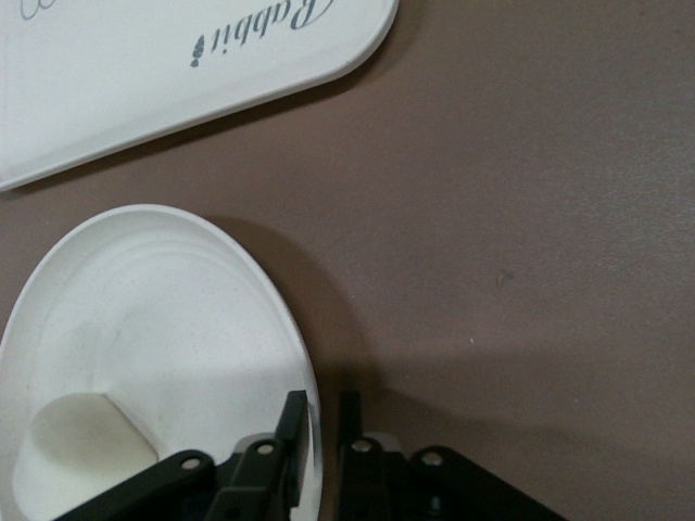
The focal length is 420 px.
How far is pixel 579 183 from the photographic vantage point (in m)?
0.139

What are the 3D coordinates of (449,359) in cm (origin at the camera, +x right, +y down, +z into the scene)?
(3.5, 3.5, 15.0)

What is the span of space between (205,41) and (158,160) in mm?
64

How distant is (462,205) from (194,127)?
0.140 meters

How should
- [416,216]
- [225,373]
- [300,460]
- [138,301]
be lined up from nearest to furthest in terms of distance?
[300,460] → [416,216] → [225,373] → [138,301]

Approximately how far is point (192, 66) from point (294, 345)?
0.151 m

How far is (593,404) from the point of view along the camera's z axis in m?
0.131

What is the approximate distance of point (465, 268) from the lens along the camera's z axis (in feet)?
0.496

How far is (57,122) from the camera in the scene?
251 mm

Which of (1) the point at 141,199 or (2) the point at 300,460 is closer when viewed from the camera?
(2) the point at 300,460

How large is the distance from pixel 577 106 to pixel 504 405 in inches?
4.11

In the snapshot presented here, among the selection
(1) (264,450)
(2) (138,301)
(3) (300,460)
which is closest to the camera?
(1) (264,450)

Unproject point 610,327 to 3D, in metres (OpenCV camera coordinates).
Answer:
(0.082, 0.021, 0.131)

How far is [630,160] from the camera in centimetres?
13.4

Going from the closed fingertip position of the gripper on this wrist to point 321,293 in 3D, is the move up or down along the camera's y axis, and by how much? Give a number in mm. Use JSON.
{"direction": "up", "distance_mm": 47}

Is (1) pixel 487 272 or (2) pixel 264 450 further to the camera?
(1) pixel 487 272

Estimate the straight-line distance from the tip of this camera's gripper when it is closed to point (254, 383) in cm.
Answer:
3.4

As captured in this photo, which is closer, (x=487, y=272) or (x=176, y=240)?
(x=487, y=272)

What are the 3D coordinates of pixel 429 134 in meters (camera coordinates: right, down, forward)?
(0.031, -0.049, 0.162)

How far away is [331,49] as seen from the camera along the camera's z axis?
0.177 meters

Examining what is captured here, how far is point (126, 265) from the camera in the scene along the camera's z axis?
20.9 centimetres

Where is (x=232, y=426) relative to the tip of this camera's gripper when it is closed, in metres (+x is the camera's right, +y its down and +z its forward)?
(-0.040, 0.011, 0.018)

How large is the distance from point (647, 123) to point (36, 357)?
11.60 inches

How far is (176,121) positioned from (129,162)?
0.045 meters

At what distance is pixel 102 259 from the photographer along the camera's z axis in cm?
21.1

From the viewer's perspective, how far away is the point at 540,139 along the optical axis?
145 millimetres

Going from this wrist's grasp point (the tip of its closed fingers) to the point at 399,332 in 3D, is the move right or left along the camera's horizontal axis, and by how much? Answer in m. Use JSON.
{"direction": "right", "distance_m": 0.029}
